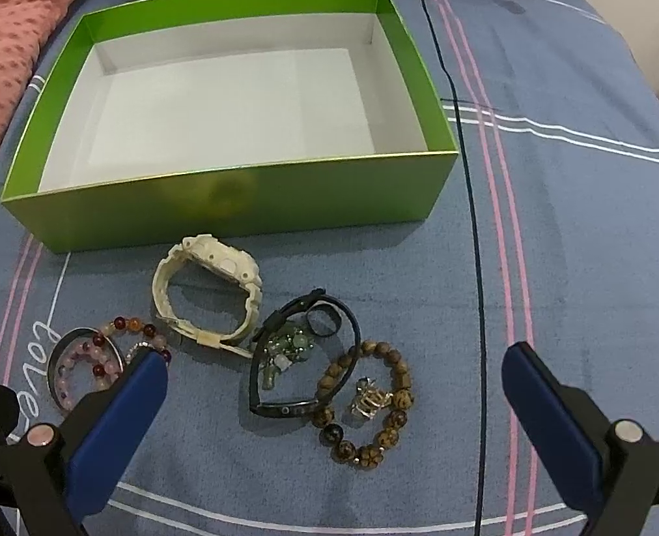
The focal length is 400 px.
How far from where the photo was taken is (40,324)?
22.4cm

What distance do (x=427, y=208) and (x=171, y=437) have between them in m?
0.214

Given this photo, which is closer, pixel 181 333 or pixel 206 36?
pixel 181 333

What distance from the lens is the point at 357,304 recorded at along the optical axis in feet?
0.803

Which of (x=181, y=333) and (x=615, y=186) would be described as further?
(x=615, y=186)

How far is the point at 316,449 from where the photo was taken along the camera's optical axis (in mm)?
209

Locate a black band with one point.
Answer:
(301,364)

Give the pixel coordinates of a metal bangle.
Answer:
[96, 364]

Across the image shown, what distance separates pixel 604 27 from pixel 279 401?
2.185 ft

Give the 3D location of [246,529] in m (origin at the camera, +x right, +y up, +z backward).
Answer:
(-0.047, -0.147, -0.187)

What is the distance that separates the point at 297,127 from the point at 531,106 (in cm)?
22.7

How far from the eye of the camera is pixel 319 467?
0.205 metres

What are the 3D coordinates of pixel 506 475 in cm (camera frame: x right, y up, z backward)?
(10.6, -12.8, -20.3)

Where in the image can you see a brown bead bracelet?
[369,411]

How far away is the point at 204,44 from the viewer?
1.037 ft

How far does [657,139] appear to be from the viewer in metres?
0.326

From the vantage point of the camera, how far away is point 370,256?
0.258 m

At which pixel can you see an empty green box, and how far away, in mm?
(239, 194), 213 mm

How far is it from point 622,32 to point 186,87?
98.1 cm

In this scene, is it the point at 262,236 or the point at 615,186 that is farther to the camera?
the point at 615,186

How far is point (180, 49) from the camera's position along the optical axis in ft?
1.036

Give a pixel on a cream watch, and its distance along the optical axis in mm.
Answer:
(207, 288), 244 mm
